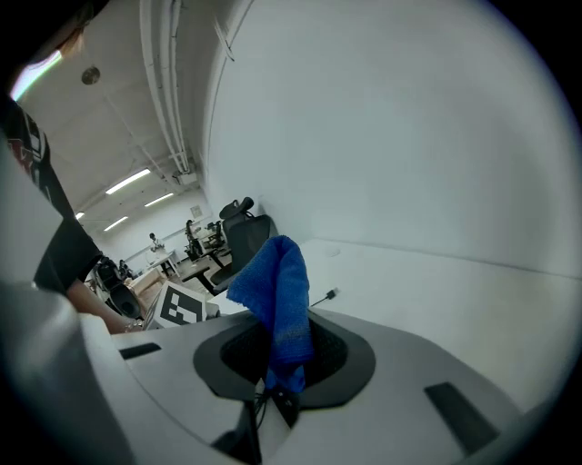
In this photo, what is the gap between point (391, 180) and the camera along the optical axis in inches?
11.47

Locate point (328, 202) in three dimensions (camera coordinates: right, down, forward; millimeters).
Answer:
(149, -125, 502)

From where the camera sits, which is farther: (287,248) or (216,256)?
(216,256)

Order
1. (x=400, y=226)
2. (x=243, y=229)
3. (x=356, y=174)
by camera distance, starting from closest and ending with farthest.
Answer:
(x=400, y=226) < (x=356, y=174) < (x=243, y=229)

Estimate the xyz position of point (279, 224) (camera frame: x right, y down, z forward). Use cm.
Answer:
(-6.5, -6.6, 89.3)

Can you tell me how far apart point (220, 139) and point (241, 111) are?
1.991 ft

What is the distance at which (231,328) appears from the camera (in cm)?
6.3

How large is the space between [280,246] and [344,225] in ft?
1.440

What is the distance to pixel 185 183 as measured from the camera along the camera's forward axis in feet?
10.449

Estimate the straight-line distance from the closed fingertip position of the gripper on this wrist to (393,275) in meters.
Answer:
0.309

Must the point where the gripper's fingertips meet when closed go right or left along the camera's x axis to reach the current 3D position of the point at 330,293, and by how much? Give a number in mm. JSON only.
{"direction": "right", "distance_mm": 102}

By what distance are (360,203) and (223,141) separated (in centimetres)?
133.5

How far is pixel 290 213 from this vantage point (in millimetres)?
740

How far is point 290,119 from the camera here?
44.2cm

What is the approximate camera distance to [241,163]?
3.152 ft

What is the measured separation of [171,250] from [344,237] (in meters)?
5.107

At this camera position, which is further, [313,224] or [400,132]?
[313,224]

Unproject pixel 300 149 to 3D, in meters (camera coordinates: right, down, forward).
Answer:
(0.043, -0.336, 0.486)

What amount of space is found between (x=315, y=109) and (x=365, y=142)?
20.7 centimetres

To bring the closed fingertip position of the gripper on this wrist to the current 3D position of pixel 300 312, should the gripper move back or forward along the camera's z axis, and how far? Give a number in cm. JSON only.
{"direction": "back", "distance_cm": 2.4}

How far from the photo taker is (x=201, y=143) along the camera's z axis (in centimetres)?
177.2

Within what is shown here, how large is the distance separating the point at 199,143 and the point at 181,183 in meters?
2.025

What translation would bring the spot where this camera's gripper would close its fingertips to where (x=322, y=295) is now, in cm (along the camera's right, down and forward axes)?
(8.8, 9.7, 20.9)

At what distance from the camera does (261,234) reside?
0.999 m

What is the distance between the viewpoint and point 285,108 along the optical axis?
0.429 meters

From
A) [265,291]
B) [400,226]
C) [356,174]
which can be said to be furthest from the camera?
[356,174]

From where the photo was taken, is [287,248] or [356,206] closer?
[287,248]
